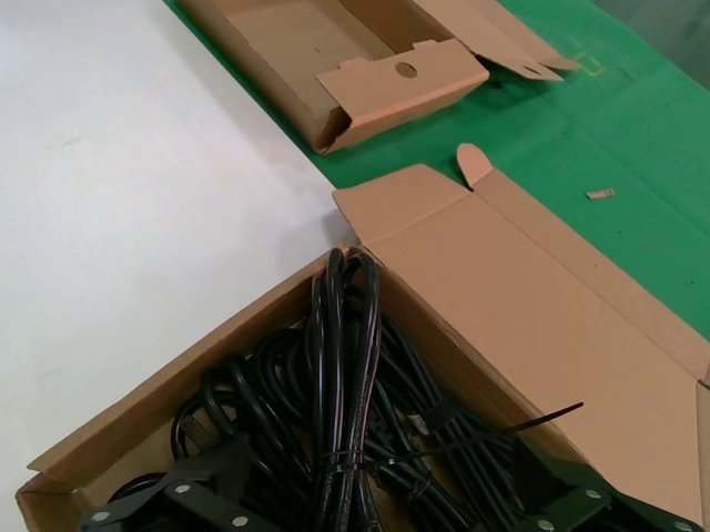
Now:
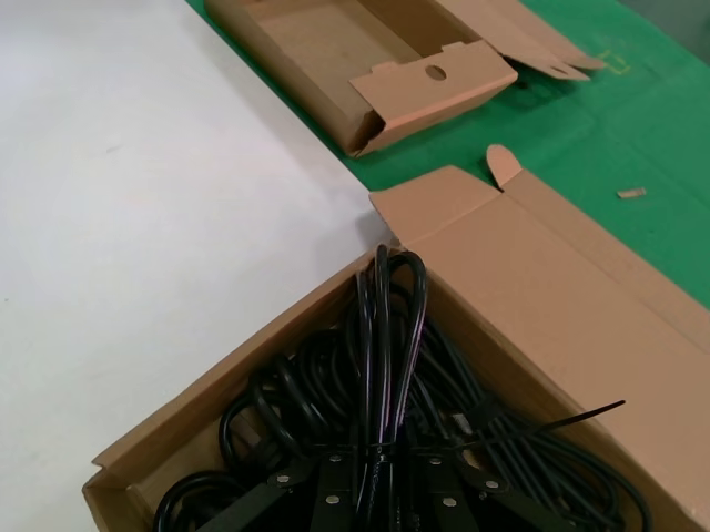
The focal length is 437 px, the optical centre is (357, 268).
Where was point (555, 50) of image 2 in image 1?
[530, 50]
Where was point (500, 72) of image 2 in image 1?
[472, 71]
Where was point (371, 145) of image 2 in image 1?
[339, 142]
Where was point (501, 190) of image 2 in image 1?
[471, 189]
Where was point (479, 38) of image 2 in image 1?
[452, 36]
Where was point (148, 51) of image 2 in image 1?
[112, 42]
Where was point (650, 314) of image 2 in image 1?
[614, 314]
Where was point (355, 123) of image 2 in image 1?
[321, 119]
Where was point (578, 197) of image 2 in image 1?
[548, 197]
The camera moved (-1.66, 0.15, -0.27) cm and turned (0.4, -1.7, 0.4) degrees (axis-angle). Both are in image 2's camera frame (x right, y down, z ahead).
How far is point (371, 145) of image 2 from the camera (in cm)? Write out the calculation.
In image 1: (339, 142)
Lens distortion: small
With the camera's turn undone = (339, 142) rotated by (-0.4, 1.7, -0.4) degrees = (351, 145)
Shift in x = 351 - 371 = -20 px
Pixels from centre = 351 - 357 = -6 px
Depth = (focal length · move right - pixels from centre · move ahead) / shift = (437 · (-1.66) - (-6) · (-0.27)) / (-20) = (-725.42 - 1.62) / (-20) = -727.04 / (-20) = 36.4 cm
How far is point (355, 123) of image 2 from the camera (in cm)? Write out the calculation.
In image 1: (321, 119)
Lens distortion: small
With the camera's turn undone = (321, 119) rotated by (-0.4, 1.7, -0.4) degrees = (333, 123)
Shift in x = 333 - 355 = -22 px
Pixels from centre = 333 - 357 = -24 px
Depth = (focal length · move right - pixels from centre · move ahead) / shift = (437 · (-1.66) - (-24) · (-0.27)) / (-22) = (-725.42 - 6.48) / (-22) = -731.9 / (-22) = 33.3 cm
